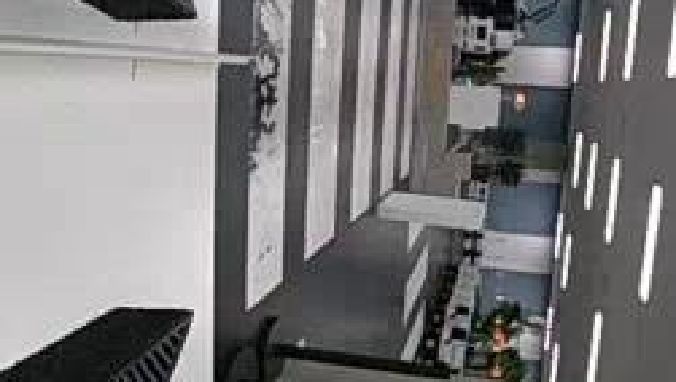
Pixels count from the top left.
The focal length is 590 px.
distance from camera to the spot at pixel <631, 90>? Give it in m. A rough figure will do.
approximately 7.5 m

What's the distance from my viewpoint to the spot at pixel <232, 332>? Give it in m. A rough figure will do.
approximately 2.5 m

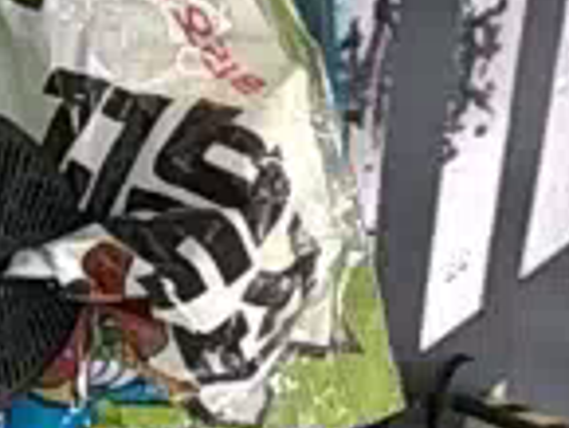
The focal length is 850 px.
distance from camera to the spot at pixel <559, 151>? Give it in m. A rough figure will do.
approximately 3.1 m

What's the distance from my viewpoint to the spot at pixel <523, 139>? Give it in m. A rough figure will do.
approximately 2.8 m

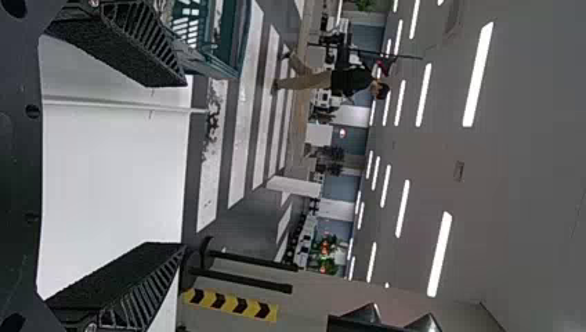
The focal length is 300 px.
distance from camera to the spot at pixel <418, 129>? Give it in m. A rough figure will do.
approximately 6.2 m

What's the distance from my viewpoint to the spot at pixel <123, 219>? Give it in m. A rough figure will do.
approximately 0.5 m

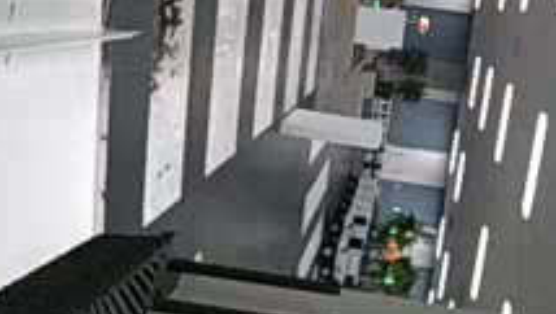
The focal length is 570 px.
distance from camera to the spot at pixel <268, 141>? Give it in m. A rough figure will do.
approximately 4.8 m

What's the distance from my viewpoint to the spot at pixel <159, 97>? Give it in m. A rough figure will do.
approximately 2.6 m

